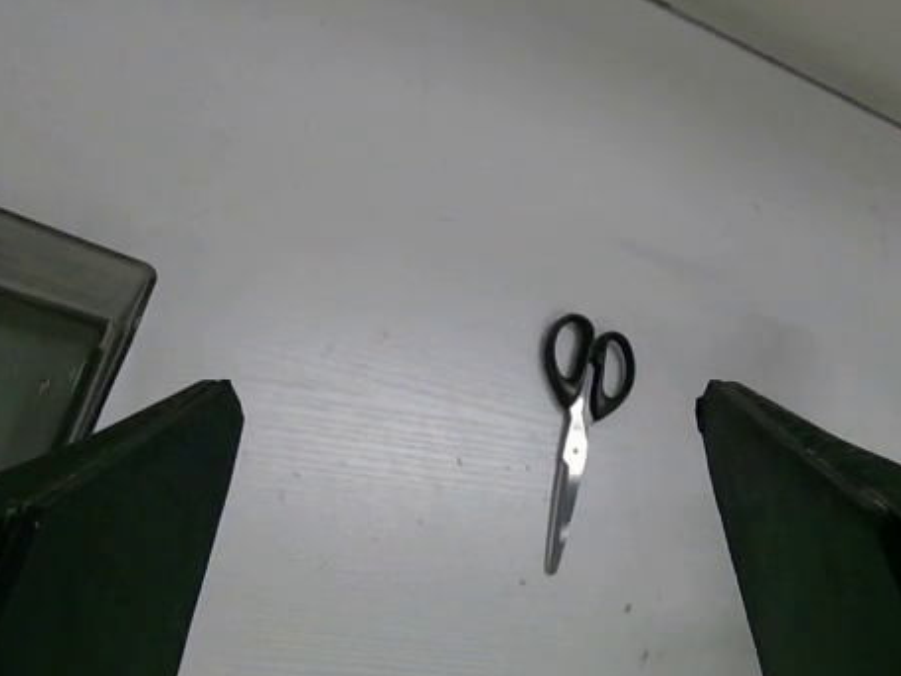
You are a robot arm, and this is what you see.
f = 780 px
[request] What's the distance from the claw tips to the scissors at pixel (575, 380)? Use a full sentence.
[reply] The gap from the gripper tips to the scissors at pixel (575, 380) is around 0.331 metres.
